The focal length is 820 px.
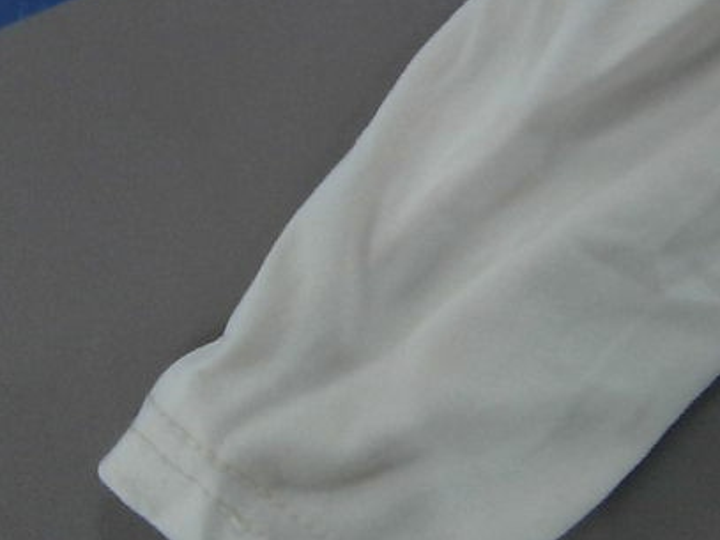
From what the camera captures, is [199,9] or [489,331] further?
[199,9]

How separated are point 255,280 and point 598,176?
0.08 metres

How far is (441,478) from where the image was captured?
16.5 centimetres

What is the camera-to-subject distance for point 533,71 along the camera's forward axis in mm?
179

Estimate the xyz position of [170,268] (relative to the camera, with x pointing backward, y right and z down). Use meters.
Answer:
(-0.184, -0.042, 0.000)

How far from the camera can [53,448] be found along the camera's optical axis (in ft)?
0.59

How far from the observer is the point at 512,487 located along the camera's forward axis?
6.52 inches

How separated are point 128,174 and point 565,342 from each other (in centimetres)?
10.3

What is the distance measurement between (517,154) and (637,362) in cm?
5.0

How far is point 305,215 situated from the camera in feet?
0.58

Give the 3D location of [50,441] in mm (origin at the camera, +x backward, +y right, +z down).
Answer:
(-180, -66, 37)

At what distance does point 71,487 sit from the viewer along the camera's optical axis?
0.586ft

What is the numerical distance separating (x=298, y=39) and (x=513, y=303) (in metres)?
0.08

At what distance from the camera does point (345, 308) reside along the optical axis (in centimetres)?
17.4

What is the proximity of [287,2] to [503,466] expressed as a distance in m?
0.12

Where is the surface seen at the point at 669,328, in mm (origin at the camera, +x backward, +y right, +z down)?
(-171, 65, 12)

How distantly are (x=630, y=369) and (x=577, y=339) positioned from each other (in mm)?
13

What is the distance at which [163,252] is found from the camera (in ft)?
0.60

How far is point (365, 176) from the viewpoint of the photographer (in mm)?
178
